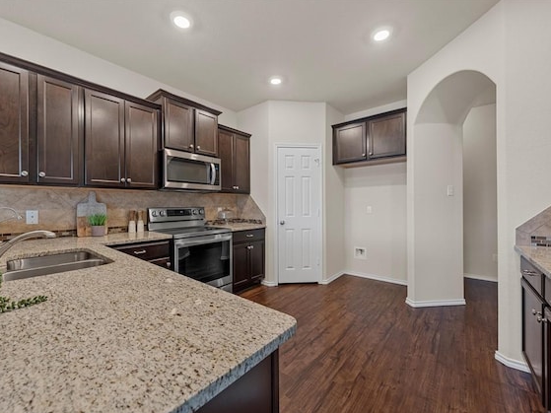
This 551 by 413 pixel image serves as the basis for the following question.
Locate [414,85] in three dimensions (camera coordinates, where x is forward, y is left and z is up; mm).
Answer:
(2828, -1534, 1348)

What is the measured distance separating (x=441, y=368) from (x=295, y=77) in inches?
121

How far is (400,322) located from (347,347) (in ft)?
2.52

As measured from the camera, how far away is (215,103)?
12.1 feet

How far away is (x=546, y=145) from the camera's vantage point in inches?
66.9

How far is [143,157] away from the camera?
249 centimetres

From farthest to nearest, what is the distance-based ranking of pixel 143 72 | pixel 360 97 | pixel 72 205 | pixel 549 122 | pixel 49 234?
pixel 360 97 > pixel 143 72 > pixel 72 205 > pixel 549 122 > pixel 49 234

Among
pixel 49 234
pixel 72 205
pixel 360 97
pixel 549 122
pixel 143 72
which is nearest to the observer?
pixel 49 234

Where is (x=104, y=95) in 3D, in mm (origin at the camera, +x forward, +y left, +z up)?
(2242, 1576, 1028)

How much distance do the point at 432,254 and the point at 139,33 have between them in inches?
145

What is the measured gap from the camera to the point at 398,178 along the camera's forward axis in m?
3.69

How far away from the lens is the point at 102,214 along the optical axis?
240cm

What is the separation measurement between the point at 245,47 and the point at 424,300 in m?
3.28

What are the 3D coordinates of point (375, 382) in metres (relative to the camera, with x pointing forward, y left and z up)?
(1.66, -0.65, -1.16)

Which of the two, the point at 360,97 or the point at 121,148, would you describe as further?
the point at 360,97

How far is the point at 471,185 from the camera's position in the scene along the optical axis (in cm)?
396

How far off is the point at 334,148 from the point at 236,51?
2006 mm

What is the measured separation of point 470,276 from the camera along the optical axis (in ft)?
13.1

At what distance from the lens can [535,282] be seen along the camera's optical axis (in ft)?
4.90

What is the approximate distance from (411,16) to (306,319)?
111 inches

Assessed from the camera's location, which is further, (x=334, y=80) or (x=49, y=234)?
(x=334, y=80)

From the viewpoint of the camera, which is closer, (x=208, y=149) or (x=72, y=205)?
(x=72, y=205)

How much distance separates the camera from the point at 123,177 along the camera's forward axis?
2.34 m
